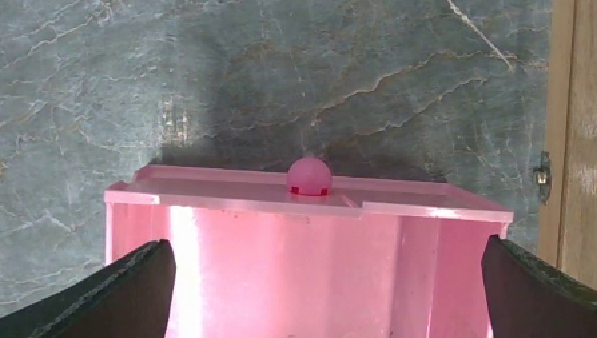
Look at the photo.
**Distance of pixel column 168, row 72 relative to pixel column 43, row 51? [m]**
0.056 m.

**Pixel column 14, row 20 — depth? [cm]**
26.4 cm.

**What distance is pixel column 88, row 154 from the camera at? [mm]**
274 mm.

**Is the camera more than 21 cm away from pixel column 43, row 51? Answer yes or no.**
Yes.

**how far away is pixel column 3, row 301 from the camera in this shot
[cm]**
28.1 cm.

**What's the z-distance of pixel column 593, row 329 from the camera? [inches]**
3.3 in.

